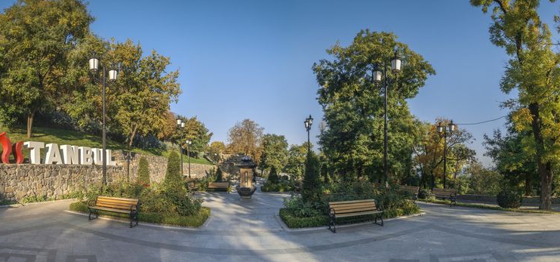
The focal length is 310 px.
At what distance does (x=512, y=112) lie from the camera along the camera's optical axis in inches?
608

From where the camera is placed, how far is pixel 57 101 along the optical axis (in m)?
25.8

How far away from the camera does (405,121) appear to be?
77.1 ft

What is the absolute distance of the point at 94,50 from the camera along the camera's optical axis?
22.3 metres

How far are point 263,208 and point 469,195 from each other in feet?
75.5

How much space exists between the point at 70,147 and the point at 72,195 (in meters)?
3.12

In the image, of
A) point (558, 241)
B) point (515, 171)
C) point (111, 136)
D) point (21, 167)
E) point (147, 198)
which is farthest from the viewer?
point (111, 136)

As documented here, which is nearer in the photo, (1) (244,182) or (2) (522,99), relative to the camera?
(2) (522,99)

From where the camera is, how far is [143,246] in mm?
7477

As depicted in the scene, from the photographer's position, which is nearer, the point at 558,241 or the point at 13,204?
the point at 558,241

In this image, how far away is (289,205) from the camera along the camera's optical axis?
1158cm

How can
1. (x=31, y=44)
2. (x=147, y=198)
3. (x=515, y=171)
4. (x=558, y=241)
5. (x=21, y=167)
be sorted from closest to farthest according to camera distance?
1. (x=558, y=241)
2. (x=147, y=198)
3. (x=21, y=167)
4. (x=31, y=44)
5. (x=515, y=171)

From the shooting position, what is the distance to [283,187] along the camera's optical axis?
2852 cm

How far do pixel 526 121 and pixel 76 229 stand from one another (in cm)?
1918

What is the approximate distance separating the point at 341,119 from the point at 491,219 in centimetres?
1352

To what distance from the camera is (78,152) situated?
62.1ft

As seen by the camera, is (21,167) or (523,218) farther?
(21,167)

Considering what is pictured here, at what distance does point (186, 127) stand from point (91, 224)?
162 ft

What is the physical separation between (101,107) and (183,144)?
24.8m

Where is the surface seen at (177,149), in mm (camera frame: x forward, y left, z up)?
(56914, 19069, -3525)

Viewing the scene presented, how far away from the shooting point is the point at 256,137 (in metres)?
60.5

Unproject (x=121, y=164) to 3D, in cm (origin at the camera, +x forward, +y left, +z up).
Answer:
(2558, 1326, -279)

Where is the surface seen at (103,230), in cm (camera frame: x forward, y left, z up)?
(884, 511, -289)
